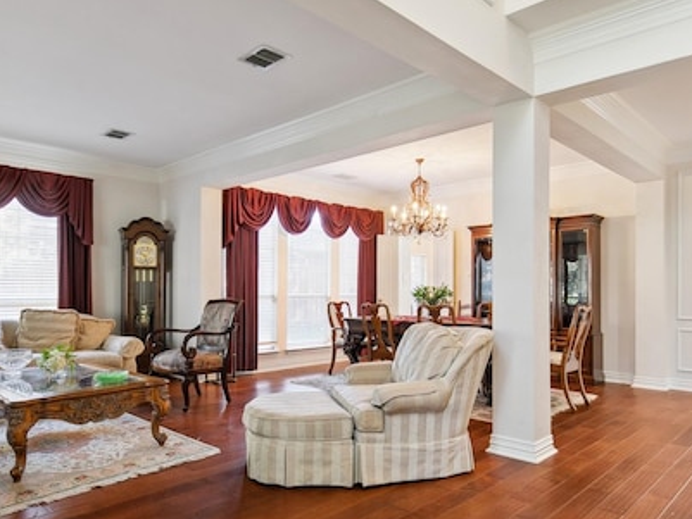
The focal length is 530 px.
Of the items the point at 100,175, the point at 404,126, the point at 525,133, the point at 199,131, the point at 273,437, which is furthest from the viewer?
the point at 100,175

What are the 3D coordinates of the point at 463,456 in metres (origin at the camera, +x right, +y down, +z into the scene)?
(0.68, 1.15, 3.13)

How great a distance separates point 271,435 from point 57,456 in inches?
59.4

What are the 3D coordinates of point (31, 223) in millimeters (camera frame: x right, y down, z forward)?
(-3414, -391, 5687)

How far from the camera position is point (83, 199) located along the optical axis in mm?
5905

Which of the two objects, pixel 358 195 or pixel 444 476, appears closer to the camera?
pixel 444 476

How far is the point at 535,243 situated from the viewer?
340 centimetres

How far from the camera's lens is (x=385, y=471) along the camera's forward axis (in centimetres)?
293

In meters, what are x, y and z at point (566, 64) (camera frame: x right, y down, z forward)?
(1.31, -1.16, 3.23)

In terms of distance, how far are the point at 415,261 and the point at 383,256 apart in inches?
19.9

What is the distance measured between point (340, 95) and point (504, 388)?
98.7 inches

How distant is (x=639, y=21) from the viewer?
294 centimetres

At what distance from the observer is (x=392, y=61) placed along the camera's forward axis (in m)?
3.60

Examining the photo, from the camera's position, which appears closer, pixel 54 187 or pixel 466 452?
pixel 466 452

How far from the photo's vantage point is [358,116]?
14.5 feet

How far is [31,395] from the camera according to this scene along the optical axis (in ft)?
10.1

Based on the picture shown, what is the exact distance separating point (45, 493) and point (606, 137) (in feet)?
15.3

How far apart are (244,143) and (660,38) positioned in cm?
378

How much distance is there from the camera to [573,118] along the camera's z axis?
3.94 metres

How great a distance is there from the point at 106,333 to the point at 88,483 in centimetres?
281

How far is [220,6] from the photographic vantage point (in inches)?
113

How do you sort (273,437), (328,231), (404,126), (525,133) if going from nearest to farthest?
(273,437) < (525,133) < (404,126) < (328,231)

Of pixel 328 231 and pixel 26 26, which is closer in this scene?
pixel 26 26
